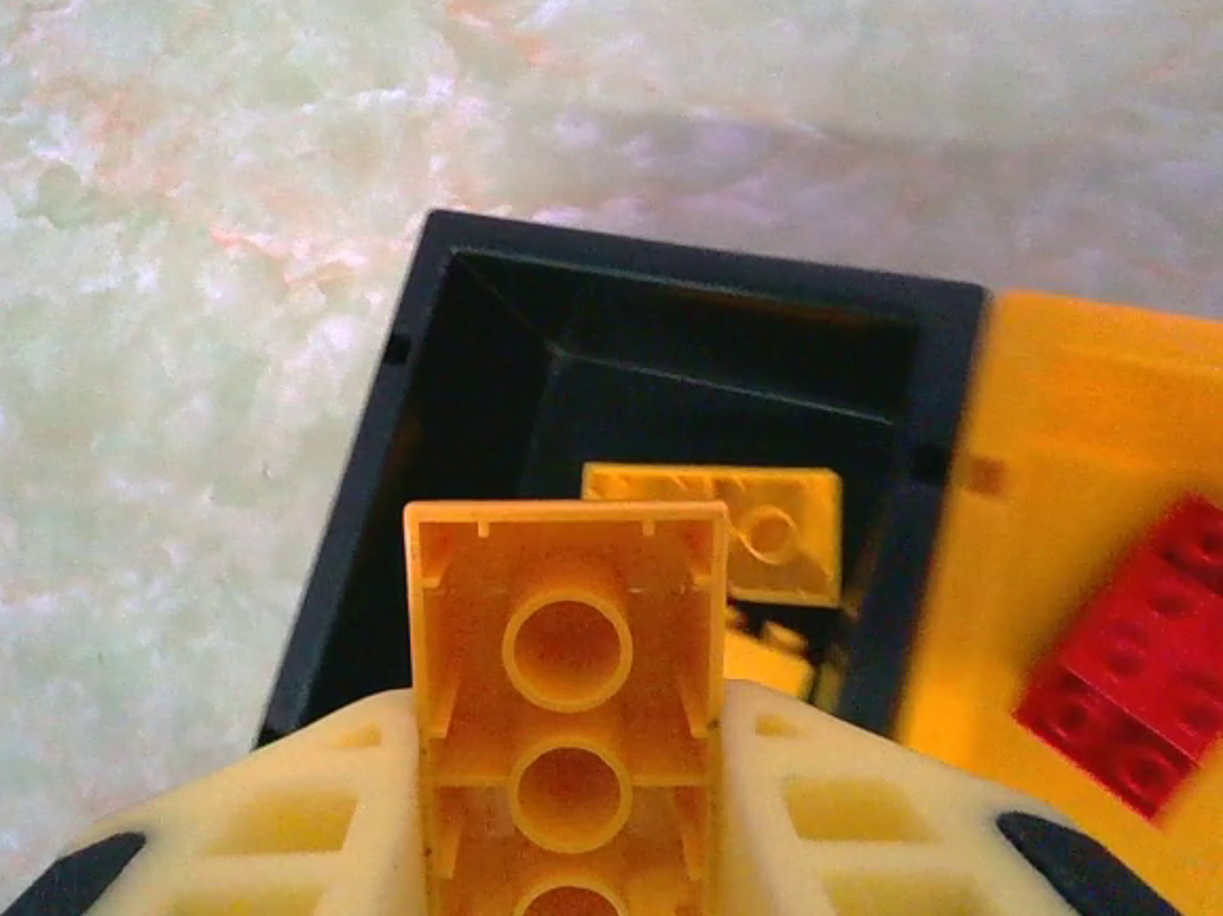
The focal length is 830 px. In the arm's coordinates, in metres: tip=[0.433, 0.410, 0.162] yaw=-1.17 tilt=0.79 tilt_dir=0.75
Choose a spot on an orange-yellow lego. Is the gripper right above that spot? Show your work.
Orange-yellow lego: pixel (568, 631)
Going straight down, the gripper lands at: (567, 732)
Offset right in the image ~ 0.002 m
Offset up in the image ~ 0.011 m
Image right, in the arm's axes = (cos(yaw), sin(yaw)) = (cos(-1.17), sin(-1.17)) = (0.390, -0.921)
Image up, in the arm's axes = (-sin(yaw), cos(yaw)) = (0.921, 0.390)
Move = offset right * image right + offset up * image up = 0.002 * (0.390, -0.921) + 0.011 * (0.921, 0.390) = (0.011, 0.002) m
New position = tip + move = (0.433, 0.410) + (0.011, 0.002) = (0.444, 0.412) m
Length of the move = sqrt(0.011**2 + 0.002**2) = 0.011 m
Lined up (within 0.02 m)? 0.011 < 0.02, so yes
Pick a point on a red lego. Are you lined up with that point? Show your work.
Red lego: pixel (1130, 675)
Going straight down, the gripper lands at: (567, 732)
Offset right in the image ~ 0.085 m
Offset up in the image ~ 0.002 m
Image right, in the arm's axes = (cos(yaw), sin(yaw)) = (cos(-1.17), sin(-1.17)) = (0.390, -0.921)
Image up, in the arm's axes = (-sin(yaw), cos(yaw)) = (0.921, 0.390)
Move = offset right * image right + offset up * image up = 0.085 * (0.390, -0.921) + 0.002 * (0.921, 0.390) = (0.035, -0.078) m
New position = tip + move = (0.433, 0.410) + (0.035, -0.078) = (0.468, 0.332) m
Length of the move = sqrt(0.035**2 + (-0.078)**2) = 0.085 m
Lined up (within 0.02 m)? 0.085 >= 0.02, so no
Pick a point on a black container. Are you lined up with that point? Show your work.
Black container: pixel (424, 430)
Going straight down, the gripper lands at: (567, 732)
Offset right in the image ~ -0.058 m
Offset up in the image ~ 0.060 m
Image right, in the arm's axes = (cos(yaw), sin(yaw)) = (cos(-1.17), sin(-1.17)) = (0.390, -0.921)
Image up, in the arm's axes = (-sin(yaw), cos(yaw)) = (0.921, 0.390)
Move = offset right * image right + offset up * image up = -0.058 * (0.390, -0.921) + 0.060 * (0.921, 0.390) = (0.033, 0.077) m
New position = tip + move = (0.433, 0.410) + (0.033, 0.077) = (0.466, 0.487) m
Length of the move = sqrt(0.033**2 + 0.077**2) = 0.084 m
Lined up (within 0.02 m)? 0.084 >= 0.02, so no
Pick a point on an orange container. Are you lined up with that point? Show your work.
Orange container: pixel (1080, 441)
Going straight down, the gripper lands at: (567, 732)
Offset right in the image ~ 0.085 m
Offset up in the image ~ 0.053 m
Image right, in the arm's axes = (cos(yaw), sin(yaw)) = (cos(-1.17), sin(-1.17)) = (0.390, -0.921)
Image up, in the arm's axes = (-sin(yaw), cos(yaw)) = (0.921, 0.390)
Move = offset right * image right + offset up * image up = 0.085 * (0.390, -0.921) + 0.053 * (0.921, 0.390) = (0.082, -0.058) m
New position = tip + move = (0.433, 0.410) + (0.082, -0.058) = (0.515, 0.352) m
Length of the move = sqrt(0.082**2 + (-0.058)**2) = 0.100 m
Lined up (within 0.02 m)? 0.100 >= 0.02, so no
